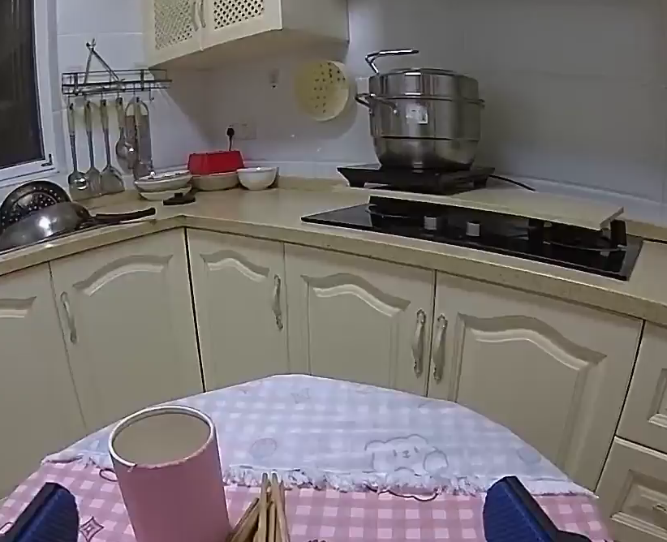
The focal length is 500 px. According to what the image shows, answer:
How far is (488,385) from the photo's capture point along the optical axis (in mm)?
923

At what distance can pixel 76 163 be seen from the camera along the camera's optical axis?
65.69 inches

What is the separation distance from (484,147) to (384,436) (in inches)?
44.01

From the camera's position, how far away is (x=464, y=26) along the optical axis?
4.370 feet

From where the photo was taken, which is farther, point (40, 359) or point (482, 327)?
point (40, 359)

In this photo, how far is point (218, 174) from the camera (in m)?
1.883

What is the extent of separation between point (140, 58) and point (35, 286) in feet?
3.712

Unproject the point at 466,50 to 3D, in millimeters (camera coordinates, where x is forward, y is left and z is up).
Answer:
(1352, -401, 658)

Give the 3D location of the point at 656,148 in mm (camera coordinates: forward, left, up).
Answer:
(1078, -835, 345)

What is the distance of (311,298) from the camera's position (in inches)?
46.56

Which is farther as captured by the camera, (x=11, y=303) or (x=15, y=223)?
(x=15, y=223)

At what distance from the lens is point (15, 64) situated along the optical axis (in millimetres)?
1475

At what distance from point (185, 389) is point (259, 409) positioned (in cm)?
108.2

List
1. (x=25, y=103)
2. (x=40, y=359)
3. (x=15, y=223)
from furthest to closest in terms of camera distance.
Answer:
1. (x=25, y=103)
2. (x=15, y=223)
3. (x=40, y=359)

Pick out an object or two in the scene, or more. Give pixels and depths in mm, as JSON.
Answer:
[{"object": "pink holder", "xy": [170, 492], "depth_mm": 305}]

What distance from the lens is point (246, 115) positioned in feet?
6.487

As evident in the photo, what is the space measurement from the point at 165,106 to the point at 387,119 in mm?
1149

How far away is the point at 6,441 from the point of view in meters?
1.058
